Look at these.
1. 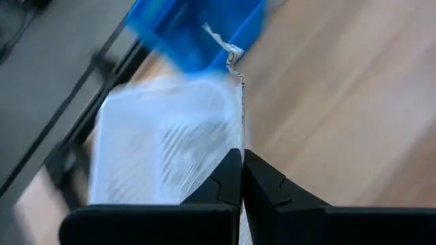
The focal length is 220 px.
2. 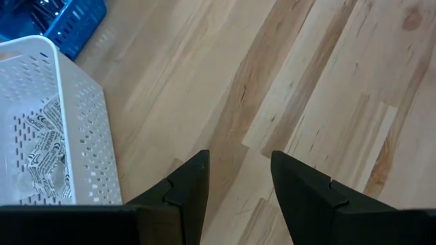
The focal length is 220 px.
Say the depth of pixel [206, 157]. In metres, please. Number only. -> 0.096
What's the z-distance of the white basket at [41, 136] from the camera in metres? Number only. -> 0.238
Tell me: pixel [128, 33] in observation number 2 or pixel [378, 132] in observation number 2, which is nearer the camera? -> pixel [378, 132] in observation number 2
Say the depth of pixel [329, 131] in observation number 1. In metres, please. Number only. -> 0.222
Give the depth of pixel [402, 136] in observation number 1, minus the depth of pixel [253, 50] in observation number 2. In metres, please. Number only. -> -0.064
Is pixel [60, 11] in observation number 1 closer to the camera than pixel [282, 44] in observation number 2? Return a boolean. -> False
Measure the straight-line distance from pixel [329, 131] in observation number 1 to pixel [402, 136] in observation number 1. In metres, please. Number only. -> 0.060
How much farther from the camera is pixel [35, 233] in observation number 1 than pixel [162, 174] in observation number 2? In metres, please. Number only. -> 0.120
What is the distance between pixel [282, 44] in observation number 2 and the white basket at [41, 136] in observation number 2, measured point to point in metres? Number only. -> 0.291
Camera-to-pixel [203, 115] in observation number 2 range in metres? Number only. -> 0.251
